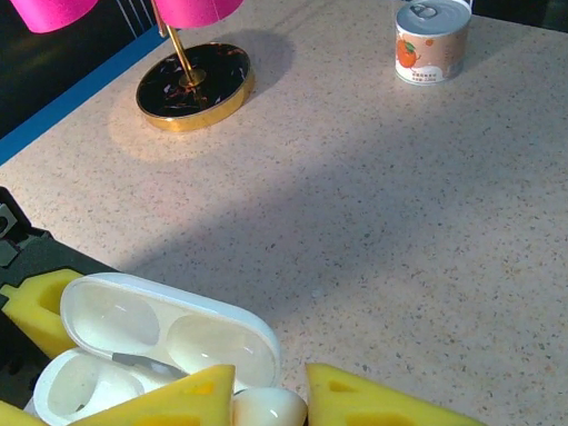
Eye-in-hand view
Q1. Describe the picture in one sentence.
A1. Yellow gripper fingers are at a small white object beside an open white case on a speckled surface, with a pink-shaded lamp and a can further back.

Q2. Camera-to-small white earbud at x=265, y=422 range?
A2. 8.5 cm

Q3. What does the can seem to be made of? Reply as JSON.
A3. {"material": "metal"}

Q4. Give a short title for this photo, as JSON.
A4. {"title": "Gripper at Work on a Speckled Tabletop"}

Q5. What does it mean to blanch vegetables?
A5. Boil briefly, then cool in ice water

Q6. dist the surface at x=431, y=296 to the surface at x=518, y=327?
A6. 6.3 cm

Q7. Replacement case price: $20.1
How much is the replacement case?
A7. The replacement case costs $20.1.

